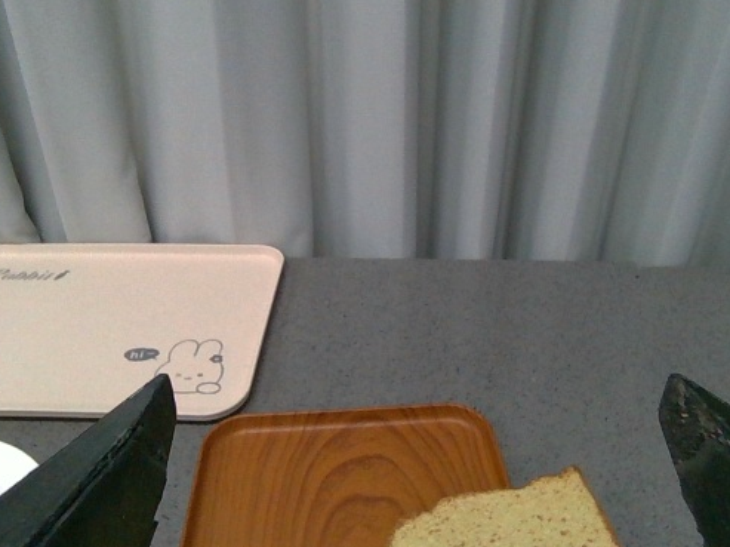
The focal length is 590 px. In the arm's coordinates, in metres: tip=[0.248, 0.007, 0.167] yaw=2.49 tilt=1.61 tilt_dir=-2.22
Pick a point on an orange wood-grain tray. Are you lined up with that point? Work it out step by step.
Orange wood-grain tray: at (302, 494)
Going straight down, the gripper lands: below the image
Gap right in the image ≈ -0.055 m
Gap up in the image ≈ 0.206 m
Image right, in the arm's axes = (cos(yaw), sin(yaw)) = (cos(2.49), sin(2.49)) = (-0.795, 0.606)
Image up, in the arm's axes = (-sin(yaw), cos(yaw)) = (-0.606, -0.795)
Move = gap right * image right + gap up * image up = -0.055 * (-0.795, 0.606) + 0.206 * (-0.606, -0.795) = (-0.081, -0.197) m
Target = tip + move = (0.248, 0.007) + (-0.081, -0.197) = (0.167, -0.190) m
Length of the move = sqrt((-0.081)^2 + (-0.197)^2) = 0.213 m
Lined up (within 0.02 m)? 0.213 >= 0.02, so no
